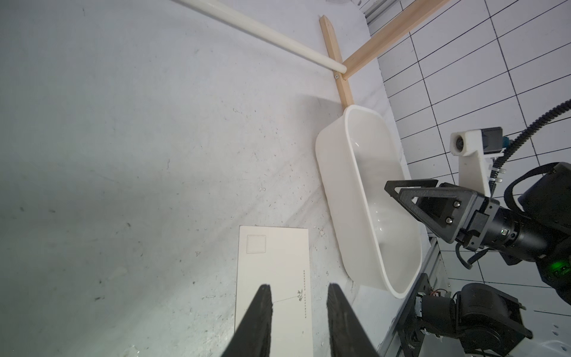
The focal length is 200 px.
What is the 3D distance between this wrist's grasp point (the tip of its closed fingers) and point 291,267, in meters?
0.12

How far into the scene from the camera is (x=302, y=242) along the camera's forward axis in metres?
0.23

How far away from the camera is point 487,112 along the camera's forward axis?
19.93 inches

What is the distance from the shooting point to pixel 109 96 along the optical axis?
135 millimetres

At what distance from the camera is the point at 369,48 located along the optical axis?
34.2 centimetres

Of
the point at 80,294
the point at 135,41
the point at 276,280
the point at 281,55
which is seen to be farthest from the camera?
the point at 281,55

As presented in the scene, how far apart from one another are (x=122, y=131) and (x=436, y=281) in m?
0.70

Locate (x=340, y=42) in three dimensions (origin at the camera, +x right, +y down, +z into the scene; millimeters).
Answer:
(101, -275, 433)

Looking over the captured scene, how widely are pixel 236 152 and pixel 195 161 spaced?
0.135ft

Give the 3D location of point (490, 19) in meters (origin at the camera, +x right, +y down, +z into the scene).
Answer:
(0.478, -0.363, 0.485)

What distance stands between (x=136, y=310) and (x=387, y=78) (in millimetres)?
776

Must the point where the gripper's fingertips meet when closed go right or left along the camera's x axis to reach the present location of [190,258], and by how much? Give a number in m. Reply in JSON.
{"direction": "left", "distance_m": 0.077}

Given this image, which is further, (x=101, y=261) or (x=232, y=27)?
(x=232, y=27)

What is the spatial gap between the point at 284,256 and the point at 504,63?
668 millimetres

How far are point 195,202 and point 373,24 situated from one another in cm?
77.6

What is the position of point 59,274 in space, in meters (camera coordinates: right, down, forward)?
(-0.123, 0.047, 0.105)

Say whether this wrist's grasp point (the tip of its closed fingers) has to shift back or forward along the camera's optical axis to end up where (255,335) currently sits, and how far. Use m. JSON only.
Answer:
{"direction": "back", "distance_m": 0.028}

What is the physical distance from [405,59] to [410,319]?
2.148 ft

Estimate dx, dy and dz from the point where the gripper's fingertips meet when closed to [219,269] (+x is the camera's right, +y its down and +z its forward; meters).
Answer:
(-0.061, 0.019, 0.067)

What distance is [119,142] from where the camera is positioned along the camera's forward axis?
0.13 m

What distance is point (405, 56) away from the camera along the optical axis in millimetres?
620

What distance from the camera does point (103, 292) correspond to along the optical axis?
0.376 ft

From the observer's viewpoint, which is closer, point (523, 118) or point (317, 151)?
point (317, 151)

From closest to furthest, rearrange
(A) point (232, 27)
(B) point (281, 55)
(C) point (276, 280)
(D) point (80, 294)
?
(D) point (80, 294), (C) point (276, 280), (A) point (232, 27), (B) point (281, 55)

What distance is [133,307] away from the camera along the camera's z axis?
0.12 m

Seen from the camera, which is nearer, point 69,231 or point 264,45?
point 69,231

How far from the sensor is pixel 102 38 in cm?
13.9
